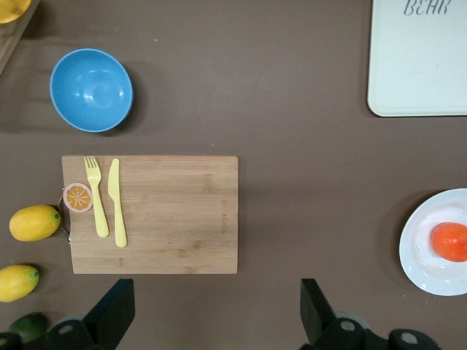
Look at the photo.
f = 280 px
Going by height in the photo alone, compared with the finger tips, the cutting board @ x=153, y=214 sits higher.
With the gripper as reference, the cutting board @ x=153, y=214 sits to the left.
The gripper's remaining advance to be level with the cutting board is 15 inches.
